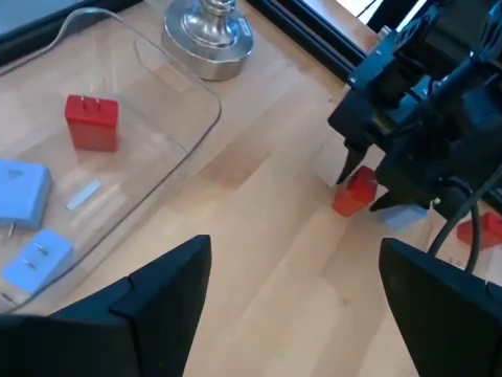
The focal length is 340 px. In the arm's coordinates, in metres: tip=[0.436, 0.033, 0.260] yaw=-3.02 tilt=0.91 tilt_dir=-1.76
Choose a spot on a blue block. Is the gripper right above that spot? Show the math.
Blue block: pixel (12, 199)
Going straight down, the gripper lands at: (174, 334)
Offset right in the image ≈ -0.159 m
Offset up in the image ≈ 0.100 m
Image right, in the arm's axes = (cos(yaw), sin(yaw)) = (cos(-3.02), sin(-3.02)) = (-0.993, -0.121)
Image up, in the arm's axes = (-sin(yaw), cos(yaw)) = (0.121, -0.993)
Move = offset right × image right + offset up × image up = -0.159 × (-0.993, -0.121) + 0.100 × (0.121, -0.993) = (0.170, -0.080) m
Target = tip + move = (0.436, 0.033) + (0.170, -0.080) = (0.606, -0.047) m
Length of the move = √(0.170² + (-0.080)²) = 0.188 m
Lined up (within 0.02 m)? 0.188 ≥ 0.02, so no
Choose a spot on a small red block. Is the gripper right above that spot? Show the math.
Small red block: pixel (356, 194)
Going straight down, the gripper lands at: (174, 334)
Offset right in the image ≈ 0.190 m
Offset up in the image ≈ 0.159 m
Image right, in the arm's axes = (cos(yaw), sin(yaw)) = (cos(-3.02), sin(-3.02)) = (-0.993, -0.121)
Image up, in the arm's axes = (-sin(yaw), cos(yaw)) = (0.121, -0.993)
Move = offset right × image right + offset up × image up = 0.190 × (-0.993, -0.121) + 0.159 × (0.121, -0.993) = (-0.169, -0.181) m
Target = tip + move = (0.436, 0.033) + (-0.169, -0.181) = (0.267, -0.148) m
Length of the move = √((-0.169)² + (-0.181)²) = 0.248 m
Lined up (within 0.02 m)? 0.248 ≥ 0.02, so no
